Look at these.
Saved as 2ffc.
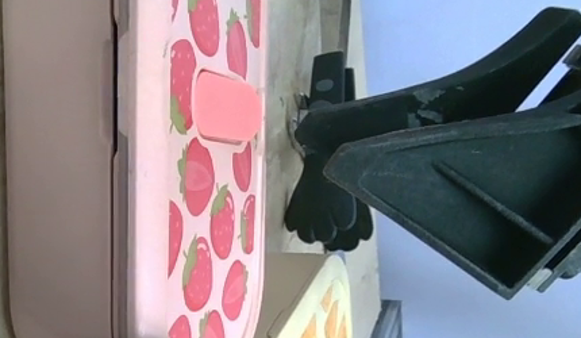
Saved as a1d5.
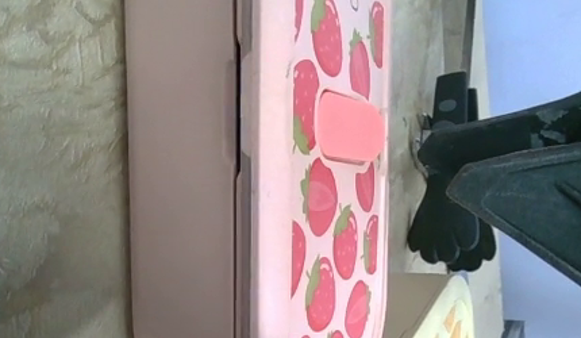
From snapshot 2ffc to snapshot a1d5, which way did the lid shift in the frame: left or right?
right
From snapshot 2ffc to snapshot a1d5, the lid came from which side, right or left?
left
